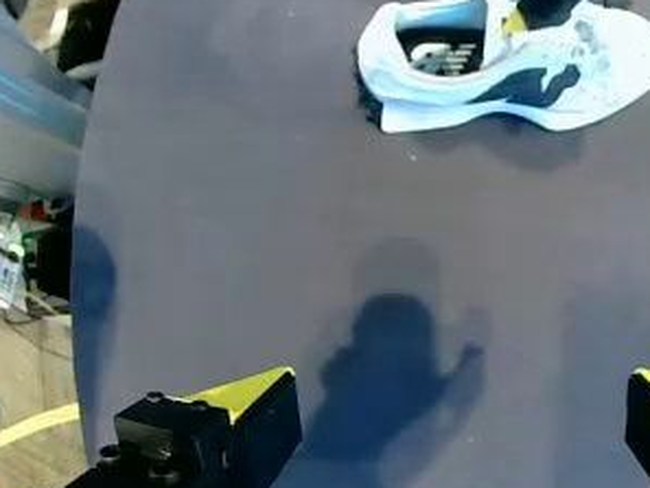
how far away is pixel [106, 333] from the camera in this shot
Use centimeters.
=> Approximately 44.3 cm.
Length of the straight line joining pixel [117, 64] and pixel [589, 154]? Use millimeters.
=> My estimate is 510 mm.
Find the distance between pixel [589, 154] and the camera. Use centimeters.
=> Around 36.6 cm.
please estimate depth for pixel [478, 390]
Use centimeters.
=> Roughly 37.6 cm.
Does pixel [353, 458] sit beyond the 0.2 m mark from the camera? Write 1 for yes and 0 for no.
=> 1
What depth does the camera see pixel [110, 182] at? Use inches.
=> About 17.8 in.
